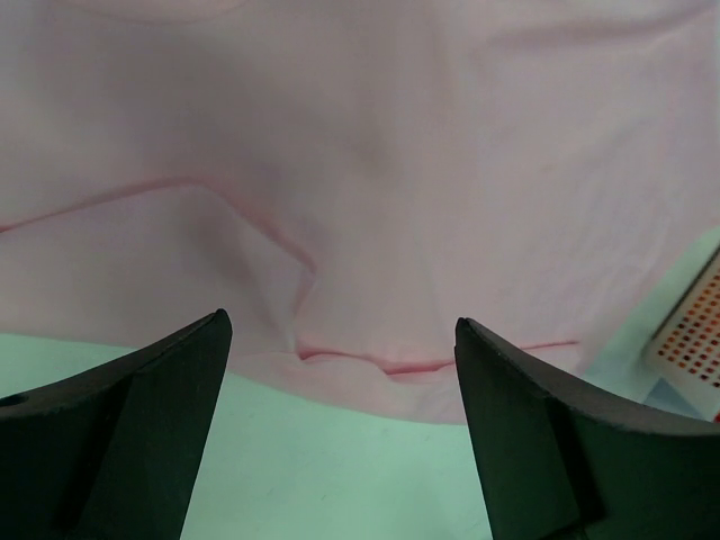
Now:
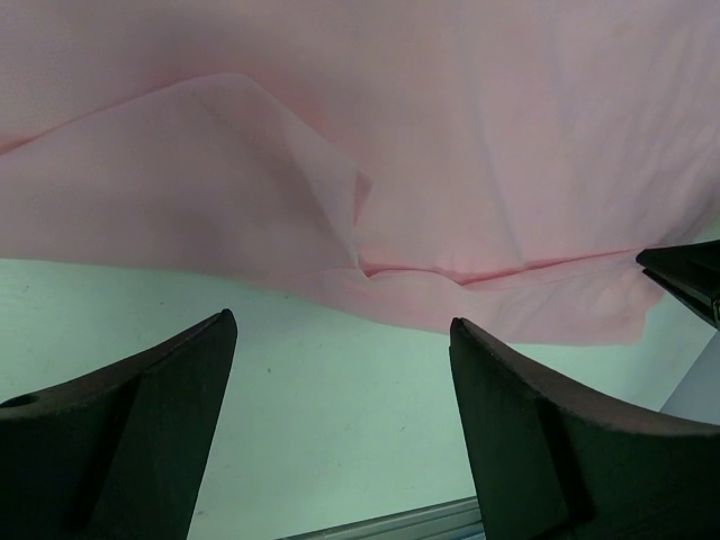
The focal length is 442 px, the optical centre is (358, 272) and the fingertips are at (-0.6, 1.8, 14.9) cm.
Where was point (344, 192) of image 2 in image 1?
[288, 288]
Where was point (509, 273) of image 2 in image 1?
[433, 368]
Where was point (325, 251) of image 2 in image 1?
[265, 336]
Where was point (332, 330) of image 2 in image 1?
[264, 405]
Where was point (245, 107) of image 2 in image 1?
[205, 213]
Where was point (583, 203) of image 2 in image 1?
[508, 304]
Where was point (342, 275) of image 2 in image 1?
[278, 358]
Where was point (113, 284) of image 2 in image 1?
[66, 353]
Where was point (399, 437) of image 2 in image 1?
[320, 504]
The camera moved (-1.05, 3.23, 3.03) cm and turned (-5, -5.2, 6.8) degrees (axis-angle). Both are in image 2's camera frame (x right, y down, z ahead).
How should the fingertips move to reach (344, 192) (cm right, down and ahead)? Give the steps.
In image 1: (288, 288)
Lens distortion: small
Without the rotation = (288, 288) rotated by (5, 5.2, -6.8) degrees = (329, 255)
Disparity in y = 255 - 192 = 63 px
Pixels from centre = 255 - 272 = -17 px
Depth = (focal length * move down - pixels from centre * move ahead) / disparity = (442 * 3.23 - (-17) * 3.03) / 63 = (1427.66 - (-51.51)) / 63 = 1479.17 / 63 = 23.5 cm
Right of the camera = (x - centre x) * depth / focal length = (344 - 358) * 23.5 / 442 = -0.7 cm
Down from the camera = (y - centre y) * depth / focal length = (192 - 272) * 23.5 / 442 = -4.3 cm
Offset = (right, down, depth) - fingertips = (-0.7, -4.3, 23.5) - (-0.6, 1.8, 14.9) = (-0.1, -6.1, 8.6) cm
Would the fingertips close on that exact spot? no
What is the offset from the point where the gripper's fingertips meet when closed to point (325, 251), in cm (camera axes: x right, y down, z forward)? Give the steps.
In image 1: (265, 336)
Lens distortion: small
Without the rotation = (265, 336) rotated by (5, 5.2, -6.8) degrees = (313, 304)
Disparity in y = 304 - 251 = 53 px
Pixels from centre = 304 - 272 = 32 px
Depth = (focal length * move down - pixels from centre * move ahead) / disparity = (442 * 3.23 - 32 * 3.03) / 53 = (1427.66 - 96.96) / 53 = 1330.7 / 53 = 25.1 cm
Right of the camera = (x - centre x) * depth / focal length = (325 - 358) * 25.1 / 442 = -1.9 cm
Down from the camera = (y - centre y) * depth / focal length = (251 - 272) * 25.1 / 442 = -1.2 cm
Offset = (right, down, depth) - fingertips = (-1.9, -1.2, 25.1) - (-0.6, 1.8, 14.9) = (-1.3, -3.0, 10.2) cm
Would the fingertips close on that exact spot? no
